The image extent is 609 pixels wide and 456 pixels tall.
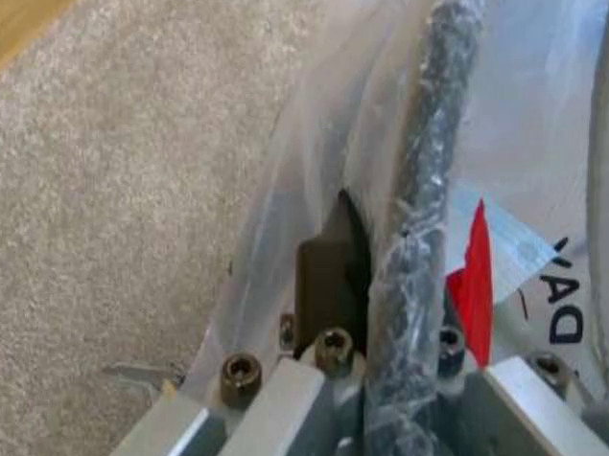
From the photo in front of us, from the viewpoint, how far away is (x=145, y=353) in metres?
0.392

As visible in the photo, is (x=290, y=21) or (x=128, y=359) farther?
(x=290, y=21)

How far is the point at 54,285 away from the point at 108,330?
0.169ft

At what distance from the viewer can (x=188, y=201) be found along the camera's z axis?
1.493 ft

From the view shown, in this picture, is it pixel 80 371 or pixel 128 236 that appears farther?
pixel 128 236

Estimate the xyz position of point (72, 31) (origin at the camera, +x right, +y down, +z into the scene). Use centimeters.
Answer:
(-23.3, -14.9, 47.1)

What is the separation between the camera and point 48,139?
1.395 ft

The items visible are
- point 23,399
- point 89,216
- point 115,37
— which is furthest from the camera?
point 115,37

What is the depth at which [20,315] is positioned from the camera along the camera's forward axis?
36.8cm

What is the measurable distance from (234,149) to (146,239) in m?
0.120

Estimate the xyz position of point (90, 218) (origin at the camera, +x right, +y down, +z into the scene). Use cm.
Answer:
(-18.9, -0.6, 41.5)

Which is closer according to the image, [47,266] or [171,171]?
[47,266]

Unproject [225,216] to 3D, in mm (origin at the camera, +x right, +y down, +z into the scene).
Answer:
(-78, -8, 463)

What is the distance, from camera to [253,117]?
0.519 m

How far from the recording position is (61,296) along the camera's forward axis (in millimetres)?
384

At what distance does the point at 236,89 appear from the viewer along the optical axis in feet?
1.718

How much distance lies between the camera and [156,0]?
20.68 inches

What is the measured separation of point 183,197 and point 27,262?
13.8cm

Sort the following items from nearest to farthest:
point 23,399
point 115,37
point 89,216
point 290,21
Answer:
point 23,399
point 89,216
point 115,37
point 290,21

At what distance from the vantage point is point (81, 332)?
38.0 cm

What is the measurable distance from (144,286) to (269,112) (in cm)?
20.6

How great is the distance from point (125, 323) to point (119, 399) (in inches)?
1.90

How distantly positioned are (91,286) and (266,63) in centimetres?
27.5
